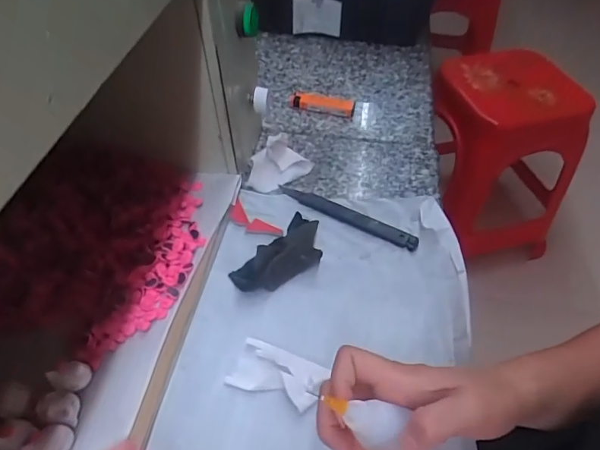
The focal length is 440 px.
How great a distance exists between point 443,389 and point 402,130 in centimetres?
37.2

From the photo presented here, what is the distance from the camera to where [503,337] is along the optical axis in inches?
52.72

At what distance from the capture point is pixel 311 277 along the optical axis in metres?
0.388

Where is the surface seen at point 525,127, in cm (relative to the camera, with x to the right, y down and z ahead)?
(52.1, -22.4, 102.5)

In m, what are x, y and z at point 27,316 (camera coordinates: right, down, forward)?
(-0.204, 0.069, 0.331)

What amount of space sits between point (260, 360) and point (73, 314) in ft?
0.480

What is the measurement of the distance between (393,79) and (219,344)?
0.451 meters

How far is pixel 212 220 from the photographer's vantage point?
40.4 centimetres

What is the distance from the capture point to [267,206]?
0.445 metres

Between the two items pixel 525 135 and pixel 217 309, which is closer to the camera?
pixel 217 309

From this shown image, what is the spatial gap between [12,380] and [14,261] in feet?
0.309

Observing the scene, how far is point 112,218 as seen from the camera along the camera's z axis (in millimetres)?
386

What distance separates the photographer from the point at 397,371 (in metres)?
0.245

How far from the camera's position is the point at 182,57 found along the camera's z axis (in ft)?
1.231

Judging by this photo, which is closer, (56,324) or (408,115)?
(56,324)

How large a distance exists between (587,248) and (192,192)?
1321mm

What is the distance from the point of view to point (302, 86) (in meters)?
0.604

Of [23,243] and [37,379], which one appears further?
[23,243]

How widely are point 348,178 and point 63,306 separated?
29.4 cm

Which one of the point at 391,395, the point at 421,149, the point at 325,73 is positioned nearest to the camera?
the point at 391,395

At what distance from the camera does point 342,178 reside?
0.477m

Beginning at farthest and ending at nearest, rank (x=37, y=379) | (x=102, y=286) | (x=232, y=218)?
(x=232, y=218), (x=102, y=286), (x=37, y=379)

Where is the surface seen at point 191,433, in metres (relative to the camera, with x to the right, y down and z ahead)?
(-0.074, 0.142, 0.296)
